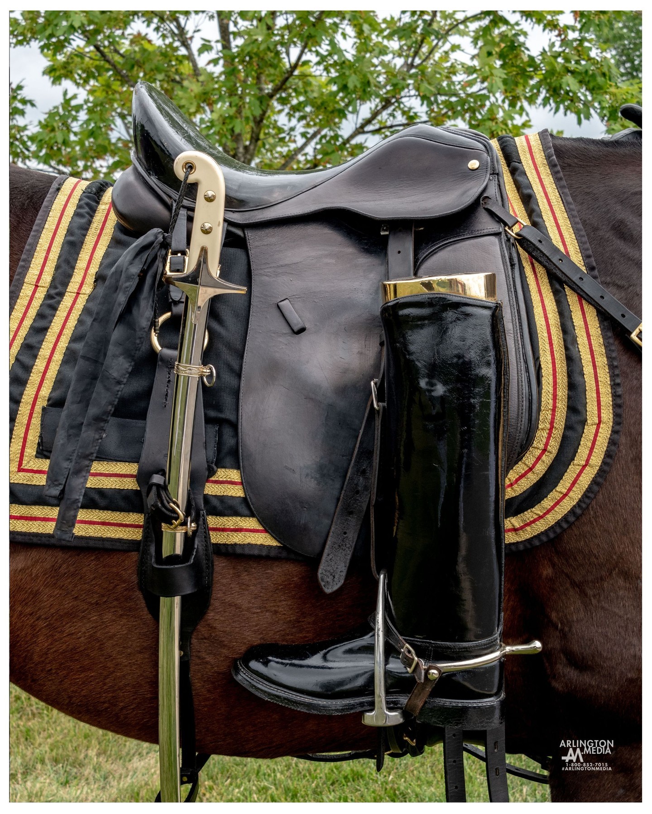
How wide must the gripper open to fit around the d-ring @ (155, 335), in cm? Just the number.

6.4

What does the patent leather boot @ (422, 532) measure lengthwise, in cm? Just the number.

48.3

how long is the silver stirrup iron
[cm] Just the number.

16.4

How far does the horse @ (284, 597) lie from the point of view of this shot, in cm? Just the number.

108.8

